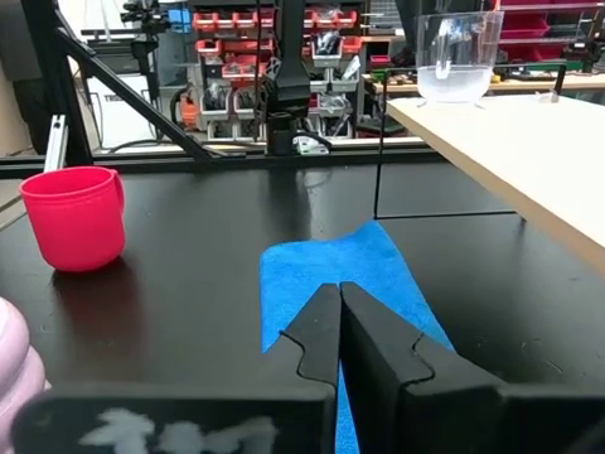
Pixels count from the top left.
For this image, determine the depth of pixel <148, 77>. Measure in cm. Roughly 326.5 centimetres.
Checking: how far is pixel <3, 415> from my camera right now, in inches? It's about 6.9 inches away.
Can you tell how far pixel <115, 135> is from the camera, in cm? Close to 336.0 centimetres.
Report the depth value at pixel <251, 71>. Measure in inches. Looks like 88.9 inches.
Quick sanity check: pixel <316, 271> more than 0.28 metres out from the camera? yes
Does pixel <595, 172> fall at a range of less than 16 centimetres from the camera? no
